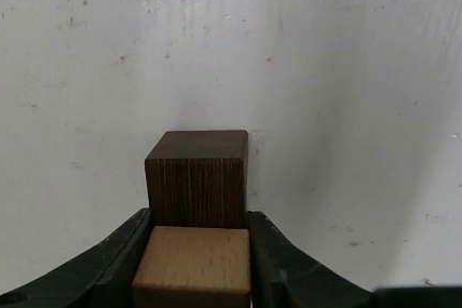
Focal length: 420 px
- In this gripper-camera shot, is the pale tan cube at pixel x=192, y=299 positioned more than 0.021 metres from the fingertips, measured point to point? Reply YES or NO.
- YES
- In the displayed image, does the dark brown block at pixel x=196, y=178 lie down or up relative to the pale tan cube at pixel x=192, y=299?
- up
